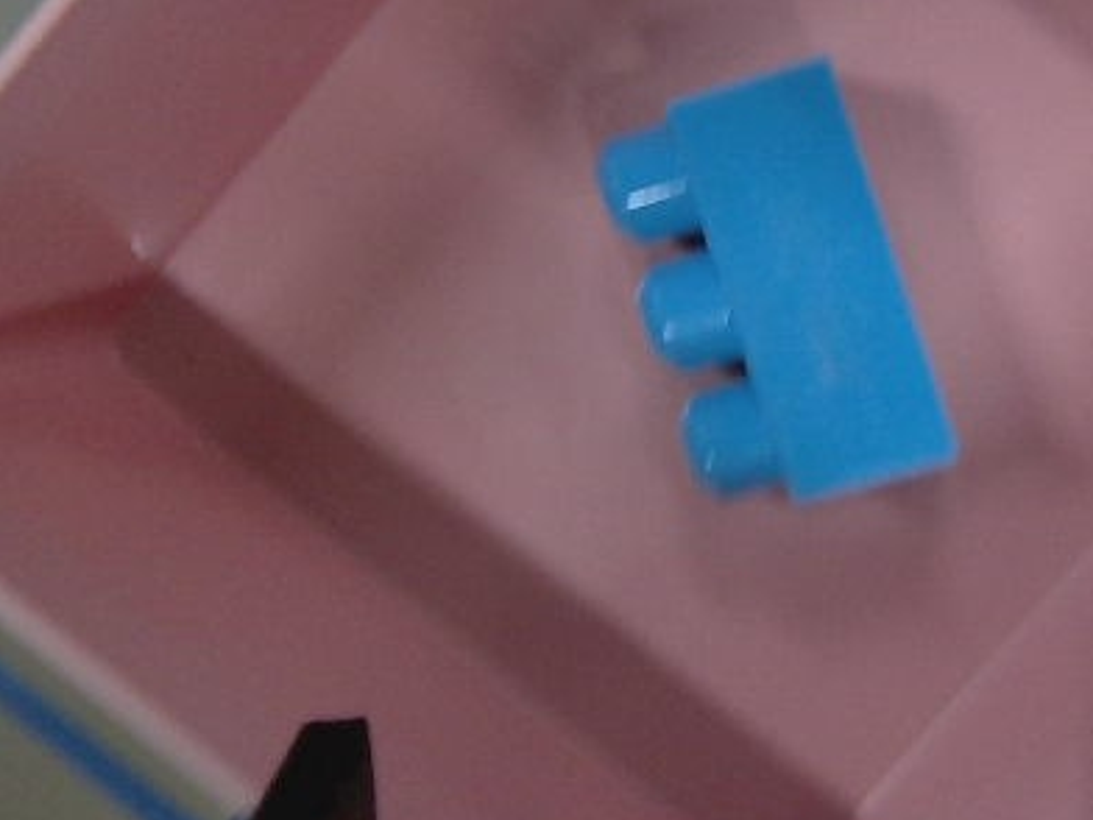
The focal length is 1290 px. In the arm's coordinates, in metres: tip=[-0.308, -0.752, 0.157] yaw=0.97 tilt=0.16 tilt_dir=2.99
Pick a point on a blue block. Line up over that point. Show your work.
Blue block: at (782, 285)
Spot straight below the gripper: (776, 525)
Error right in the image ≈ 0.003 m
Error up in the image ≈ 0.058 m
Image right, in the arm's axes = (cos(yaw), sin(yaw)) = (cos(0.97), sin(0.97)) = (0.565, 0.825)
Image up, in the arm's axes = (-sin(yaw), cos(yaw)) = (-0.825, 0.565)
Move = error right × image right + error up × image up = 0.003 × (0.565, 0.825) + 0.058 × (-0.825, 0.565) = (-0.046, 0.035) m
Goal = tip + move = (-0.308, -0.752) + (-0.046, 0.035) = (-0.354, -0.717) m
Length of the move = √((-0.046)² + 0.035²) = 0.058 m
Lined up already (within 0.02 m)? 0.058 ≥ 0.02, so no
